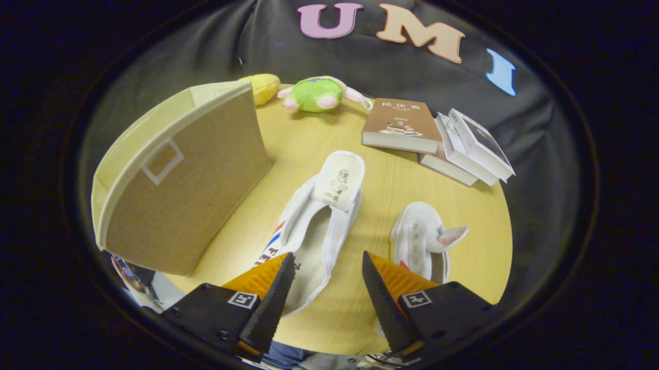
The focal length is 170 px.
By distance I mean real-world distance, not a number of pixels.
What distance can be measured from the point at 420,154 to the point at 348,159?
0.288 m

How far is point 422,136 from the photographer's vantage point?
0.298 meters

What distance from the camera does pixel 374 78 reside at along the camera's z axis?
564mm

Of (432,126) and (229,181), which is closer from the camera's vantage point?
(229,181)

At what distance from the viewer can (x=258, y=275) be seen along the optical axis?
9.8cm

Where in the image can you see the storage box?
[180,185]

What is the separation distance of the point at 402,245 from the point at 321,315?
5.92 inches

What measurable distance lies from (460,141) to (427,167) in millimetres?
128

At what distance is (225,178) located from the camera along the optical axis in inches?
7.41

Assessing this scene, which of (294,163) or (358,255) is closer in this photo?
(358,255)

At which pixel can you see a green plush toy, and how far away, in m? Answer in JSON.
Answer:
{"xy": [314, 95], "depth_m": 0.332}

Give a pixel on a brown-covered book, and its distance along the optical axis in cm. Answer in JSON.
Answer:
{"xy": [401, 126], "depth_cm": 33.2}

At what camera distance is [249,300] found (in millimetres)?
60

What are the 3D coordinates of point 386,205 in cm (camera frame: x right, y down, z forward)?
(9.0, 2.8, 27.7)

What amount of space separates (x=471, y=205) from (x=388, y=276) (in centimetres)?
37.4

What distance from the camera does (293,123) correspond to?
1.218 feet

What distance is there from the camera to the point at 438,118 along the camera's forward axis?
0.423m

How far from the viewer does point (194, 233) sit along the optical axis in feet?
0.511

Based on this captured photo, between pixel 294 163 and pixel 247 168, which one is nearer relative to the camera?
pixel 247 168

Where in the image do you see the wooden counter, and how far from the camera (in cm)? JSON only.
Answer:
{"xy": [370, 205], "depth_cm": 27.1}

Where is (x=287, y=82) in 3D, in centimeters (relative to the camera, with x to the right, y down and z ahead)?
(-24.4, -64.9, 68.0)
